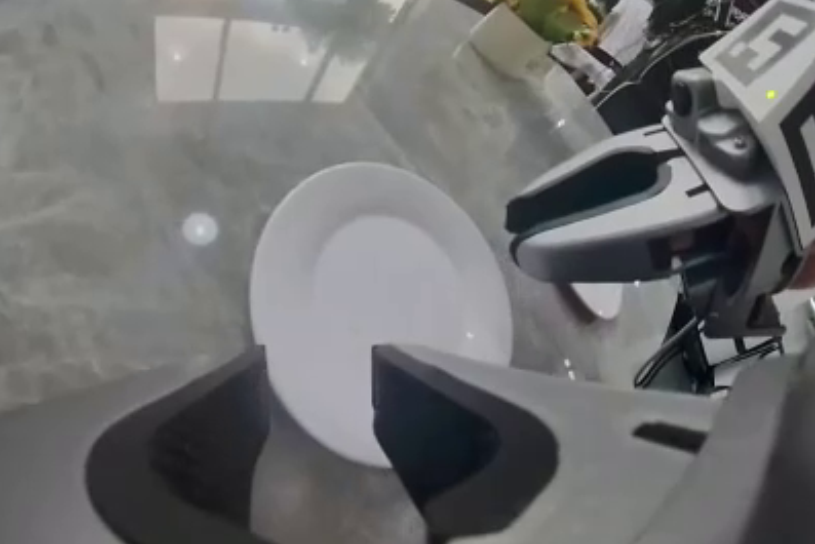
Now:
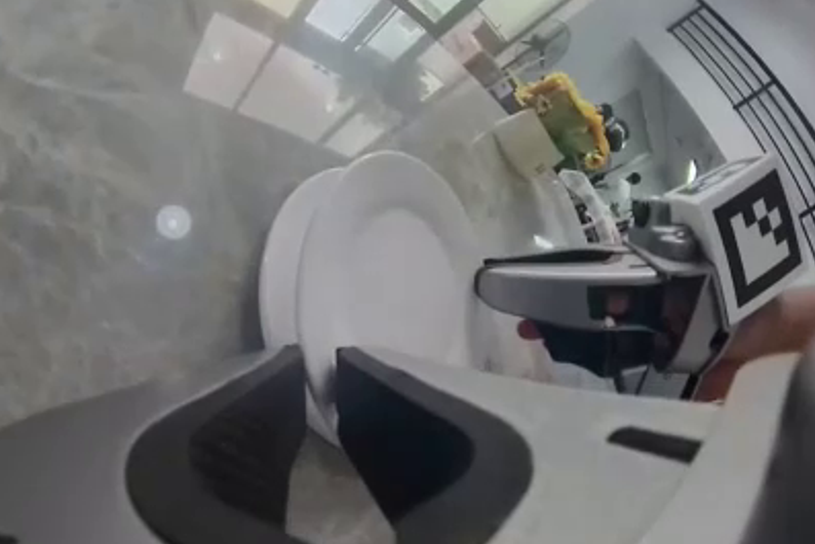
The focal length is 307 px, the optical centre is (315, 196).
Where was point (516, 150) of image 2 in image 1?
[500, 56]
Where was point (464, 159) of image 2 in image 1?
[447, 87]
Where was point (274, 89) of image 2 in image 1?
[209, 114]
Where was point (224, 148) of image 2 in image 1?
[178, 211]
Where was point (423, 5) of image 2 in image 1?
out of view
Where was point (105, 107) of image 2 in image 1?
[48, 227]
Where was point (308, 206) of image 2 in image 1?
[283, 241]
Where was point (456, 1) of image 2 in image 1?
out of view
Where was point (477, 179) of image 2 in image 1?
[467, 105]
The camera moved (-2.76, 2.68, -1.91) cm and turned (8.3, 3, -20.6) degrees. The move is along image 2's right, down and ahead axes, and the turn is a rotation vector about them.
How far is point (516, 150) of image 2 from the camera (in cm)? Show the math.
Match in image 1: (500, 56)
Lens distortion: too large to triangulate
Depth by eye: about 43.7 cm
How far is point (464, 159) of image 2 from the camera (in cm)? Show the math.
Match in image 1: (447, 87)
Lens distortion: too large to triangulate
Depth by eye: about 34.0 cm
